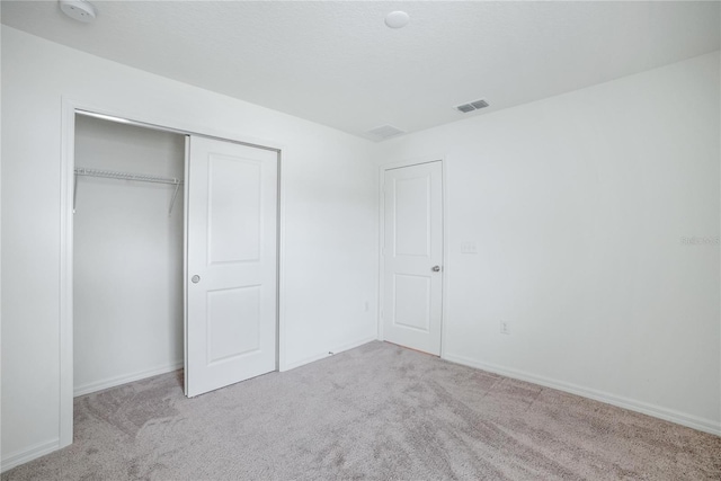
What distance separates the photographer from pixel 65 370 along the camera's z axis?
204 centimetres

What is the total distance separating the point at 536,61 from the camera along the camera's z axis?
2236mm

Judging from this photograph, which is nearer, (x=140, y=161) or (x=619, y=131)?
(x=619, y=131)

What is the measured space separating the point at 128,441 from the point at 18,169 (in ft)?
5.64

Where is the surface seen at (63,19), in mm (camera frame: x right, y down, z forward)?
(-1611, -1198, 1814)

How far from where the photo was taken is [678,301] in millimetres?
2271

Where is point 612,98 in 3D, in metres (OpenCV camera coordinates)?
(1.90, -1.07, 2.52)

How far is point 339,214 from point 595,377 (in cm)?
270

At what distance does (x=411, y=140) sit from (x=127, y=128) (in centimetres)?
276

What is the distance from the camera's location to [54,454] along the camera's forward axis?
1950 millimetres

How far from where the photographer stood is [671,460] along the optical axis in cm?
190

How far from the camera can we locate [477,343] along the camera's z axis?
325 centimetres

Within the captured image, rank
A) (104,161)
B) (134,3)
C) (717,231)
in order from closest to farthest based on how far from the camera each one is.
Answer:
(134,3) → (717,231) → (104,161)

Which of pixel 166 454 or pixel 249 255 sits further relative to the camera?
pixel 249 255

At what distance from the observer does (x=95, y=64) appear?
2.16 metres

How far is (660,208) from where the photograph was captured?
2.33 meters

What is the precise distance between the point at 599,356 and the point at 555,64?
2175mm

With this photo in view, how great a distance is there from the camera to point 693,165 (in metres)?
2.22

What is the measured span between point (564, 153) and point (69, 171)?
11.6 ft

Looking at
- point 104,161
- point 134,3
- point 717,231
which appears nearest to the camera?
point 134,3

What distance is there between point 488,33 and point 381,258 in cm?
262

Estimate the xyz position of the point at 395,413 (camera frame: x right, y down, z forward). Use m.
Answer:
(0.25, 1.23, 2.38)
